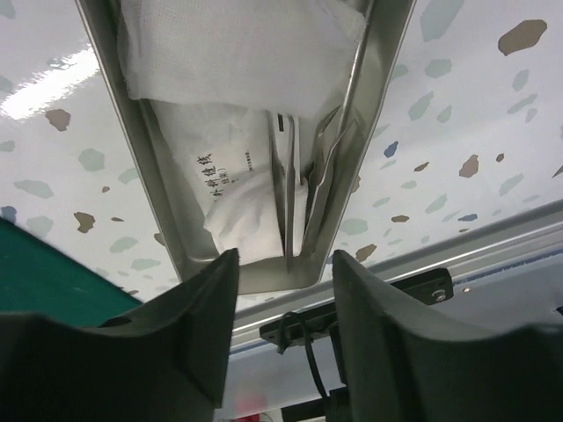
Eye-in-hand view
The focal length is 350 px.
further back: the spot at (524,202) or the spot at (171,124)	The spot at (524,202)
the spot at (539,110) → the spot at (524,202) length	10 centimetres
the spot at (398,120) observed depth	17 centimetres
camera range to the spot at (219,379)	11 centimetres
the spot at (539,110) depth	18 centimetres
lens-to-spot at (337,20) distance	10 centimetres
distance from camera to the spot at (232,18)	10 centimetres
